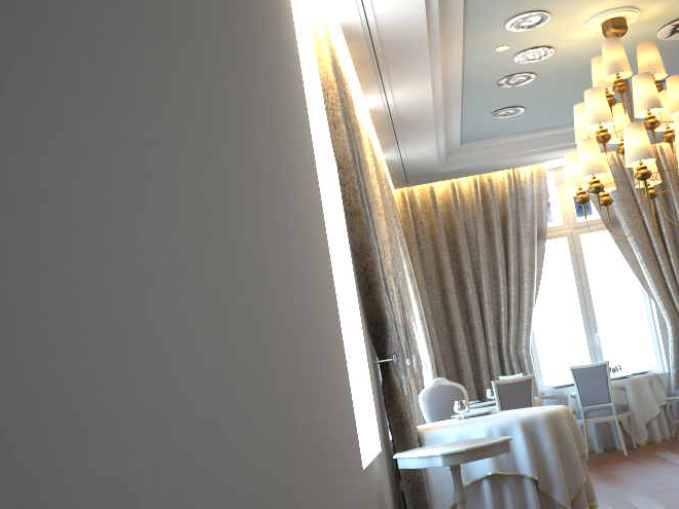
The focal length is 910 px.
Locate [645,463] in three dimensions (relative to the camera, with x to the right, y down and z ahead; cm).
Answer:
(322, 220, 948)

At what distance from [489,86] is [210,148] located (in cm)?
770

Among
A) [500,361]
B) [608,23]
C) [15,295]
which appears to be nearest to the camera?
[15,295]

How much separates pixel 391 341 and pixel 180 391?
5357 mm

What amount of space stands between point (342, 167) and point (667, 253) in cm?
771

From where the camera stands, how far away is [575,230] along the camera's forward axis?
44.6 feet

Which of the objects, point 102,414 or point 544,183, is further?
point 544,183

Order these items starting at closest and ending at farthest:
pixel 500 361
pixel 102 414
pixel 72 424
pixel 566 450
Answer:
pixel 72 424, pixel 102 414, pixel 566 450, pixel 500 361

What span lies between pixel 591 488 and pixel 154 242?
6.17m

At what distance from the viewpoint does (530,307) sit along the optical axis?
42.6 feet

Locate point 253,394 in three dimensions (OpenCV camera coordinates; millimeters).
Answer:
(-273, 446, 2921)

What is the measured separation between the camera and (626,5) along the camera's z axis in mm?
8330

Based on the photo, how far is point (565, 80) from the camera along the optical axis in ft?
34.0

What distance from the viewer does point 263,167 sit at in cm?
384

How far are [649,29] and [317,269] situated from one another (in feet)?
18.7

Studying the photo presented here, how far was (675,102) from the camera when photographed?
814 centimetres

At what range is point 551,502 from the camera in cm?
709

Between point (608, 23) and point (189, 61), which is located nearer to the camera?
point (189, 61)

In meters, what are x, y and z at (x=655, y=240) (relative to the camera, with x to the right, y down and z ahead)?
(4.55, -0.21, 12.96)

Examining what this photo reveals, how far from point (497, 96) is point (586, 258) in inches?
400

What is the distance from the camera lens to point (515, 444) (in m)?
7.06

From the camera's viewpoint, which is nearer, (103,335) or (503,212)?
(103,335)

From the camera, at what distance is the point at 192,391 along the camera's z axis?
2263 mm
